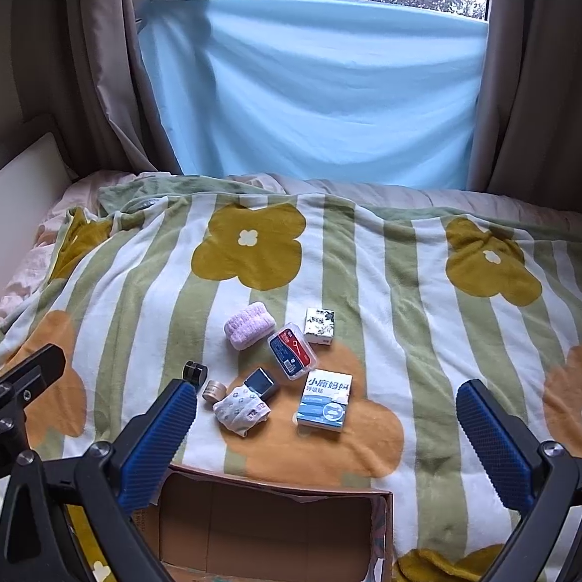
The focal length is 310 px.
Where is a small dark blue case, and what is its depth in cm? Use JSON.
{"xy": [260, 383], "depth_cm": 45.6}
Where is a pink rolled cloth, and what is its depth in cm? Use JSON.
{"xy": [249, 325], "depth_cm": 48.9}
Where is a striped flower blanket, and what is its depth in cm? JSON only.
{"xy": [425, 305], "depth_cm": 58.2}
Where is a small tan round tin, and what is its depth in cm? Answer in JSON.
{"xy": [214, 390], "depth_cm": 44.8}
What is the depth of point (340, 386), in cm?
44.2
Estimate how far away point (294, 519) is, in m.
0.33
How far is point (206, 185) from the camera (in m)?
0.78
